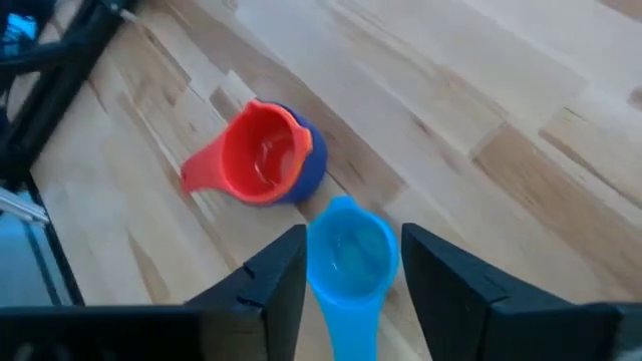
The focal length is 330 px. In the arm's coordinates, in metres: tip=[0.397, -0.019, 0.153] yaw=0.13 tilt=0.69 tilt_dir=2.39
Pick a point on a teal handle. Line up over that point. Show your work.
Teal handle: at (351, 321)
Going straight down, the gripper lands at: (438, 234)
Gap right in the picture ~ -0.057 m
Gap up in the picture ~ -0.062 m
Picture right, in the arm's axes = (cos(yaw), sin(yaw)) = (cos(0.13), sin(0.13)) = (0.992, 0.130)
Picture up, in the arm's axes = (-sin(yaw), cos(yaw)) = (-0.130, 0.992)
Move = gap right * picture right + gap up * picture up = -0.057 * (0.992, 0.130) + (-0.062) * (-0.130, 0.992) = (-0.048, -0.069) m
Target = tip + move = (0.397, -0.019) + (-0.048, -0.069) = (0.349, -0.088) m
Length of the move = sqrt((-0.048)**2 + (-0.069)**2) = 0.084 m
Lined up before moving (within 0.02 m)? 0.084 >= 0.02, so no
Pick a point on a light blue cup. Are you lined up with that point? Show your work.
Light blue cup: at (353, 249)
Going straight down, the gripper lands at: (438, 234)
Gap right in the picture ~ -0.064 m
Gap up in the picture ~ -0.012 m
Picture right, in the arm's axes = (cos(yaw), sin(yaw)) = (cos(0.13), sin(0.13)) = (0.992, 0.130)
Picture up, in the arm's axes = (-sin(yaw), cos(yaw)) = (-0.130, 0.992)
Move = gap right * picture right + gap up * picture up = -0.064 * (0.992, 0.130) + (-0.012) * (-0.130, 0.992) = (-0.062, -0.020) m
Target = tip + move = (0.397, -0.019) + (-0.062, -0.020) = (0.335, -0.039) m
Length of the move = sqrt((-0.062)**2 + (-0.020)**2) = 0.065 m
Lined up (within 0.02 m)? 0.065 >= 0.02, so no
